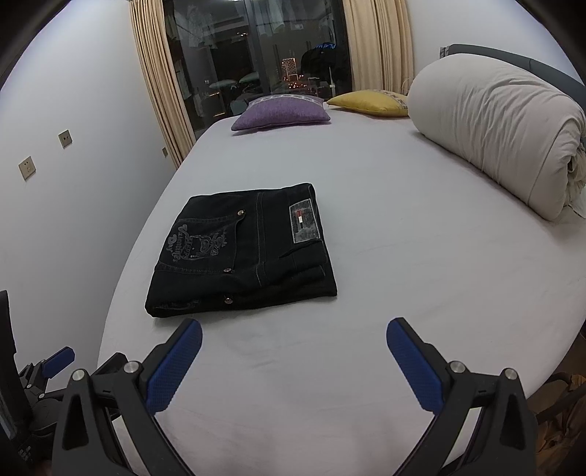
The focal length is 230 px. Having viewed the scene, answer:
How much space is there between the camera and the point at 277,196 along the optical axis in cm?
39.9

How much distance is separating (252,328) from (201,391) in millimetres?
103

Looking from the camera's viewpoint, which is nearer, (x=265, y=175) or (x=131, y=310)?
(x=131, y=310)

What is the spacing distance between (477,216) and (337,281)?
12.94 inches

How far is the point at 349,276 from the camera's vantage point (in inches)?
11.63

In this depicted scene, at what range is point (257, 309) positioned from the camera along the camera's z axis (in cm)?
28.1

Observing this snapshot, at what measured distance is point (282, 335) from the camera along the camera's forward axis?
0.254 meters

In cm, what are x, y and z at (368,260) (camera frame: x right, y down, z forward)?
(10.8, 1.1, 30.8)

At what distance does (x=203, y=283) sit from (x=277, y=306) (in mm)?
99

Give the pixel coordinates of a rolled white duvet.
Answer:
(502,132)

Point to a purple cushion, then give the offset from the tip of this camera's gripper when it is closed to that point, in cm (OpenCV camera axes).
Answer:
(282, 114), offset (-3.9, -56.9, 62.5)

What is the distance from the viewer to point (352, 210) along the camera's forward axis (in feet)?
1.263

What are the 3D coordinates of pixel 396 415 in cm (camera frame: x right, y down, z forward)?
(10.6, 16.6, 16.8)

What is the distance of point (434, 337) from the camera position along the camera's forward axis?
0.703ft

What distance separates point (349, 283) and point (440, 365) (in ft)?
0.714

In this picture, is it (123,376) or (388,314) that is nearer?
(123,376)

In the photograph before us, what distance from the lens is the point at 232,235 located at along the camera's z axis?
354mm

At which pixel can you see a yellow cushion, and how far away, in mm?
[370, 103], 772 mm

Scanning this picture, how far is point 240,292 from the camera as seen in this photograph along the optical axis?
10.63 inches

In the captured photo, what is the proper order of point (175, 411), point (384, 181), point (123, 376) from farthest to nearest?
point (384, 181) > point (175, 411) > point (123, 376)
